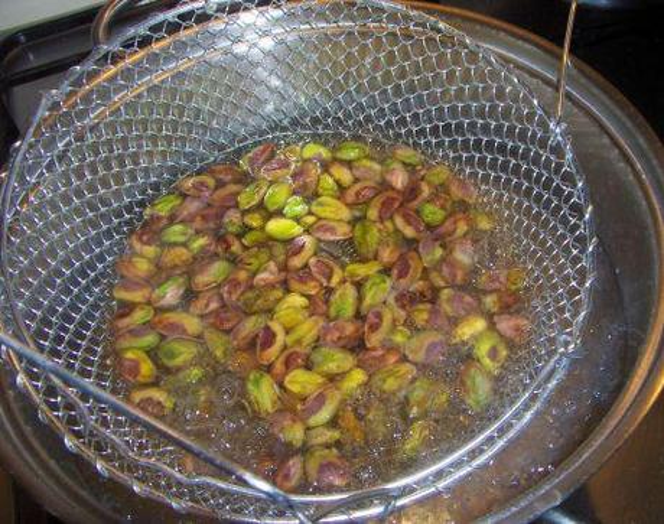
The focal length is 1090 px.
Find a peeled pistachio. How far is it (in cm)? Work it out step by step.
Position in the image: (261, 393)
Opposite edges: (254, 370), (269, 413)
Size in the image = √((269 - 254)² + (413 - 370)²) = 46 px
Actual size ≈ 1.8 cm
Depth = focal length × actual size / size in the image = 1090 × 1.8 / 46 = 42.7 cm
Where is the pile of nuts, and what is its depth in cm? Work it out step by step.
Position in the image: (318, 298)
Opposite edges: (113, 292), (520, 306)
Size in the image = √((520 - 113)² + (306 - 292)²) = 407 px
Actual size ≈ 16.8 cm
Depth = focal length × actual size / size in the image = 1090 × 16.8 / 407 = 45.0 cm
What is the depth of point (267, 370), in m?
0.429
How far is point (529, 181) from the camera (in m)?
0.477
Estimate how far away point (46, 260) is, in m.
0.460
